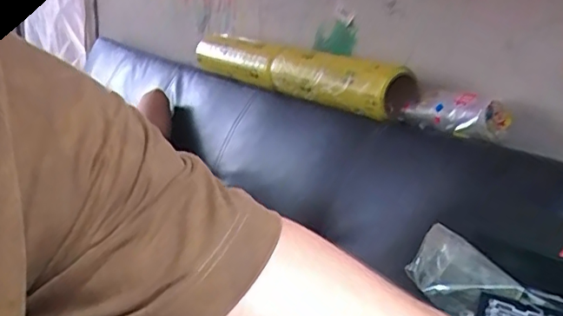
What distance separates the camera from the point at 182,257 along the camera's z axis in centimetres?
22.3

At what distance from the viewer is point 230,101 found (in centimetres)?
139.2

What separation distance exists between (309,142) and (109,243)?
921 millimetres

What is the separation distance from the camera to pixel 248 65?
1.273m

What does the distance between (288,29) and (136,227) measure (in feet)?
3.677

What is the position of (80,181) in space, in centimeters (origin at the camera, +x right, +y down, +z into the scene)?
(-7.8, 0.9, 22.0)

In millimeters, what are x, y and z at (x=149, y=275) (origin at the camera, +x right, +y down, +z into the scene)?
(-52, 46, 223)

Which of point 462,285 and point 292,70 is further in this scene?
point 292,70

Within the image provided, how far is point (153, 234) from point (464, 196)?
67.4 centimetres

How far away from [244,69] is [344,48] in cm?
24.9

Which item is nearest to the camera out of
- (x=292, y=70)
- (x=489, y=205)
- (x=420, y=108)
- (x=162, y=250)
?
(x=162, y=250)

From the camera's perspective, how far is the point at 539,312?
390mm

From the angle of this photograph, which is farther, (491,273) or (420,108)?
(420,108)

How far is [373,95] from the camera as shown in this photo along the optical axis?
0.947 meters

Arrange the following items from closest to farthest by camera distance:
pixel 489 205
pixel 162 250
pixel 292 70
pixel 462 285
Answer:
pixel 162 250 < pixel 462 285 < pixel 489 205 < pixel 292 70

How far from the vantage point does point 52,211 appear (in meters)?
0.217

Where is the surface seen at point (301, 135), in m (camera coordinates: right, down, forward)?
(0.042, -0.045, 1.158)

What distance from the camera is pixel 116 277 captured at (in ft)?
0.749

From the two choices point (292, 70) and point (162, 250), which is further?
point (292, 70)

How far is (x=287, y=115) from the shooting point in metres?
1.203

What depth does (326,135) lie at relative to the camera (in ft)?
3.605

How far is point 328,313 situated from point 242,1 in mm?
1289

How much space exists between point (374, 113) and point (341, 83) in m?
0.102
